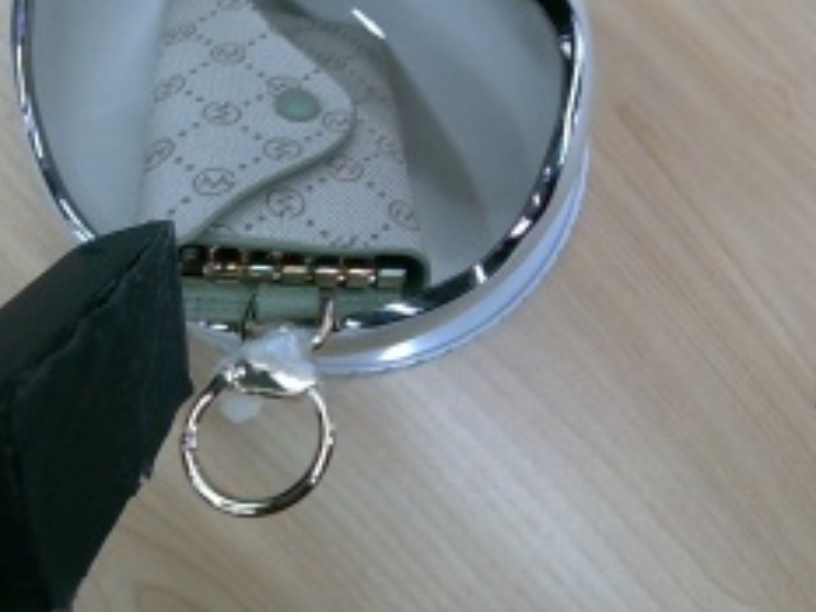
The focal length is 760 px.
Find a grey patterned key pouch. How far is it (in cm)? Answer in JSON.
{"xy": [274, 162], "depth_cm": 16.3}
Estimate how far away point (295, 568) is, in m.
0.222
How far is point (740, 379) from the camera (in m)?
0.268
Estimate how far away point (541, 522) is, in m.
0.240
